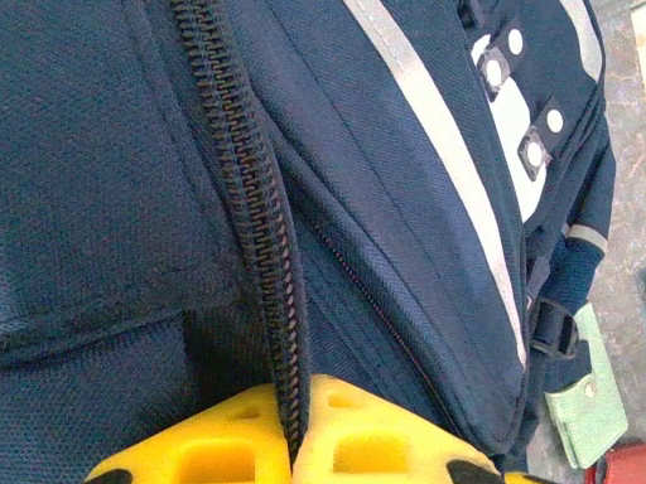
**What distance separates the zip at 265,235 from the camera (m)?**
The zip at 265,235 appears at a camera distance of 0.076 m.

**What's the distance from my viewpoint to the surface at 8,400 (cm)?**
The surface at 8,400 is at a depth of 7.7 cm.

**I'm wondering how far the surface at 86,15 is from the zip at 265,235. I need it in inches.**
The distance of the zip at 265,235 from the surface at 86,15 is about 1.9 in.

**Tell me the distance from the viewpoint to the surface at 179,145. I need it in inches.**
Along the camera's viewing axis, the surface at 179,145 is 3.2 in out.

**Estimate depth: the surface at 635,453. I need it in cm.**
Relative to the camera, the surface at 635,453 sits at a depth of 41.5 cm.

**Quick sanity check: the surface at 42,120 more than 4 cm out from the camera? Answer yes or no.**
Yes

